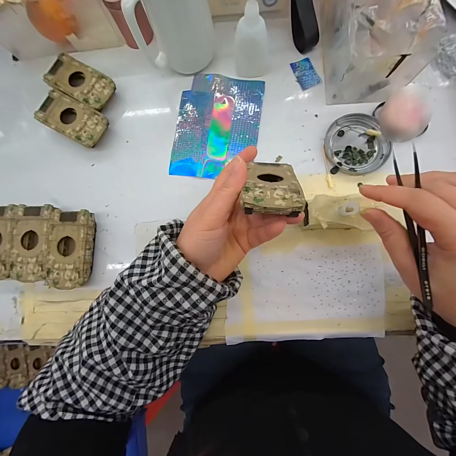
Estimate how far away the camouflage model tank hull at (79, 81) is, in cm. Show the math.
Endpoints: (51, 66), (109, 98)
Physical size ≈ 9.5 cm
Size in pixels = √((109 - 51)² + (98 - 66)²) = 66 px
Focal length ≈ 220 px
Depth = focal length · physical size / size in pixels = 220 · 9.5 / 66 = 31.7 cm
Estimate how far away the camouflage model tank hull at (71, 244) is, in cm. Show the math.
Endpoints: (74, 211), (67, 289)
Physical size ≈ 10.2 cm
Size in pixels = √((74 - 67)² + (289 - 211)²) = 78 px
Depth = focal length · physical size / size in pixels = 220 · 10.2 / 78 = 28.8 cm
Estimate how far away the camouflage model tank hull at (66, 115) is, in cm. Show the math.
Endpoints: (43, 102), (103, 134)
Physical size ≈ 9.6 cm
Size in pixels = √((103 - 43)² + (134 - 102)²) = 68 px
Depth = focal length · physical size / size in pixels = 220 · 9.6 / 68 = 31.1 cm
